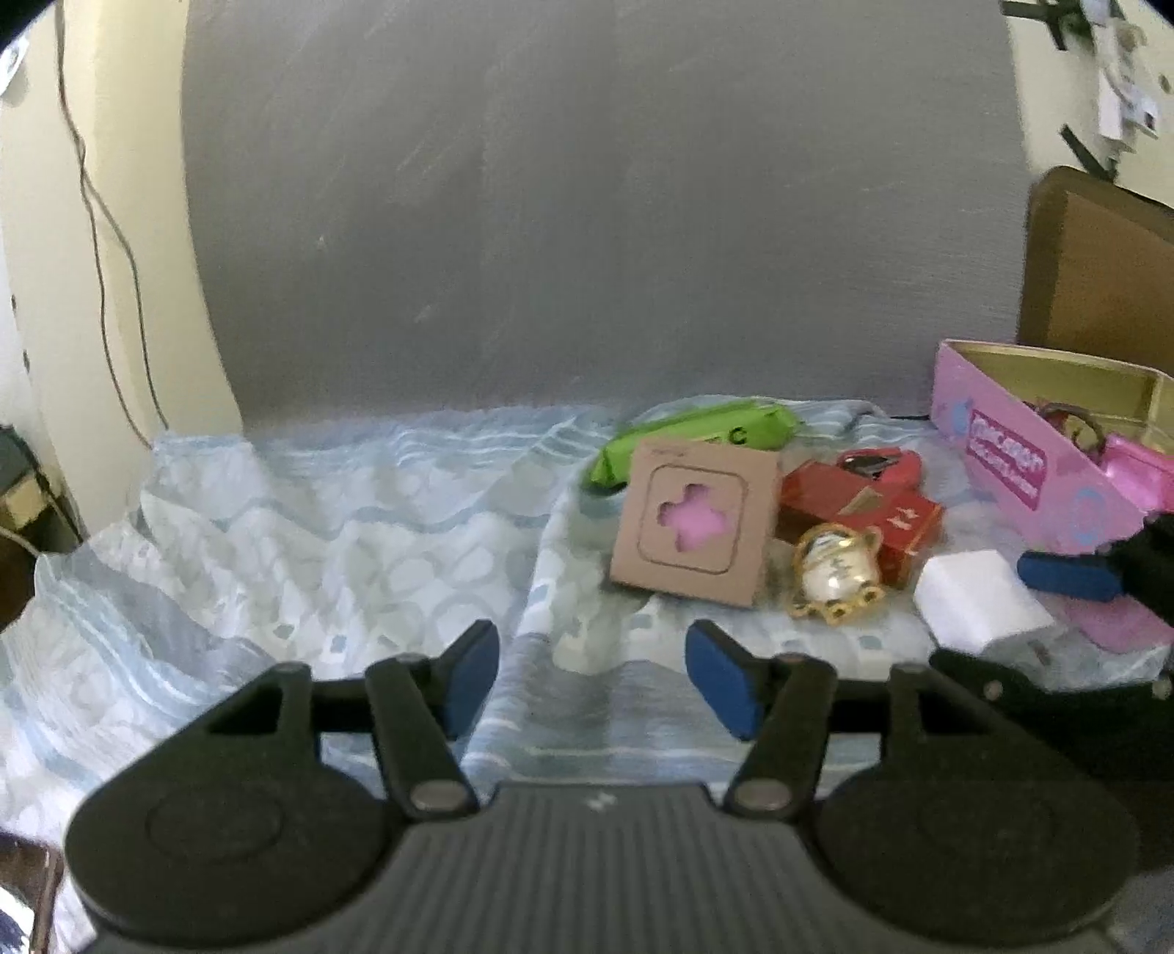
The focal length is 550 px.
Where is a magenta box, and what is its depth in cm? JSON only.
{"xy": [1057, 498], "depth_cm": 22.0}
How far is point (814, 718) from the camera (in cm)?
7.5
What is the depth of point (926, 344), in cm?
40.9
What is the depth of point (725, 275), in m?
0.401
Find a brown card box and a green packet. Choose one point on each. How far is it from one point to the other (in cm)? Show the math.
Brown card box: at (706, 555), depth: about 23.1 cm
Green packet: at (756, 425), depth: about 29.6 cm
Gap in the image plane: about 7.7 cm
Depth gap = 29.6 - 23.1 = 6.5 cm
Distance = sqrt(gap in the image plane^2 + depth gap^2) = sqrt(7.7^2 + 6.5^2) = 10.1 cm
